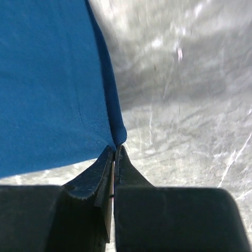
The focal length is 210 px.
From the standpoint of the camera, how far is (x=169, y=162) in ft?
0.698

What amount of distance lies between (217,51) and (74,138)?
5.81 inches

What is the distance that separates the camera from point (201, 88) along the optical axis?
172 millimetres

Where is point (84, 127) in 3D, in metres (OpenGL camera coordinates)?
(-0.040, -0.002, -0.195)

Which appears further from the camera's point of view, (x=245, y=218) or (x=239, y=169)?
(x=245, y=218)

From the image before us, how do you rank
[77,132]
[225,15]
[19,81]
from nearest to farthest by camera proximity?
[225,15], [19,81], [77,132]

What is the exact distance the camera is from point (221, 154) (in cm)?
20.3

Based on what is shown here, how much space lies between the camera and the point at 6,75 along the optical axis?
0.581 feet

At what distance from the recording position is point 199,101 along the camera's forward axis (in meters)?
0.177

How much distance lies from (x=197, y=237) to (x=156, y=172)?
195 millimetres

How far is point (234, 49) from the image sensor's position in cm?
15.5

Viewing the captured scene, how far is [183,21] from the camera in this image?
5.82 inches

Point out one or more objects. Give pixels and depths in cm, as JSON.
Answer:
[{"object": "cloth", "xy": [24, 84], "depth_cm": 17.9}]

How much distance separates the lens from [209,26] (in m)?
0.148

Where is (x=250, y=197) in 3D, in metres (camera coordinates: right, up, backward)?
(0.138, -0.080, -0.229)

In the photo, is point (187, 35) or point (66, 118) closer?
point (187, 35)
